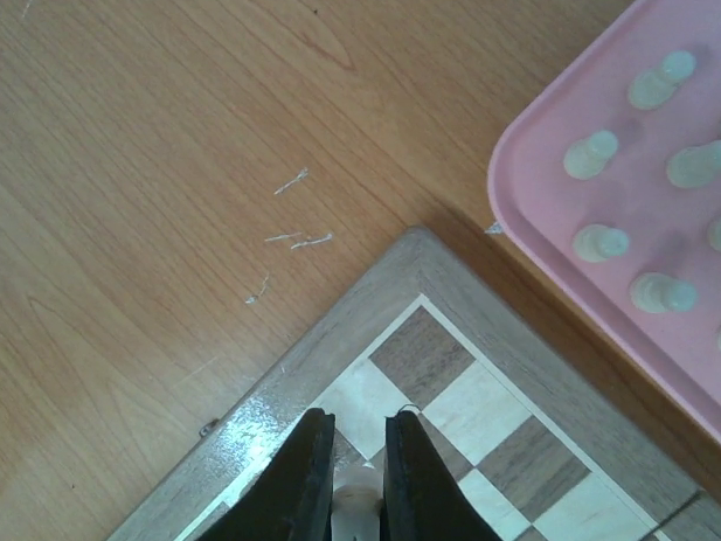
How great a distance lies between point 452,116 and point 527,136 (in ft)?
0.11

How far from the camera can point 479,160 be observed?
20.1 cm

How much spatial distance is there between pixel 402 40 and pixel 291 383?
0.16 meters

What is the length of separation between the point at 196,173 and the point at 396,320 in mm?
124

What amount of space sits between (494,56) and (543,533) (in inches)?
7.71

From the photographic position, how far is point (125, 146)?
232mm

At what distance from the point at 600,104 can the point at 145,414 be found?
0.26 meters

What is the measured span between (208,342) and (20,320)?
0.367 ft

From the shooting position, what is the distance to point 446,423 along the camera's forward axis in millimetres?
180

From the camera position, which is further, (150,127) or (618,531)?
(150,127)

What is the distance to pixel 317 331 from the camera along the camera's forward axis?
189mm

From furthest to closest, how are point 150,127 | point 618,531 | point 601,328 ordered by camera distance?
point 150,127, point 601,328, point 618,531

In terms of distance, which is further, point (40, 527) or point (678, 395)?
point (40, 527)

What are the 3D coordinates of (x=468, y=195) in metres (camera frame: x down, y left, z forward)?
(-0.033, -0.047, 0.202)

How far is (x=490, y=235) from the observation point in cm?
20.0

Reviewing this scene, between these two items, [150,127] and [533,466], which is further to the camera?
[150,127]

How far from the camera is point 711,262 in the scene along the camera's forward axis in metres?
0.18

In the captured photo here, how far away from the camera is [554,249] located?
19.2 centimetres

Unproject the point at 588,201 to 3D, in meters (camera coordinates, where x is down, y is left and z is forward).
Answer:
(-0.029, -0.095, 0.190)

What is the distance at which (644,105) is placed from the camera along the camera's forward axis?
0.18 m

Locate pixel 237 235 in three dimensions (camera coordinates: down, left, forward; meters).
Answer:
(-0.017, 0.059, 0.221)

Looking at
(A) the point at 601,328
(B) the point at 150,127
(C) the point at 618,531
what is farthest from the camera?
(B) the point at 150,127

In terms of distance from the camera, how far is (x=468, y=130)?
0.20 metres
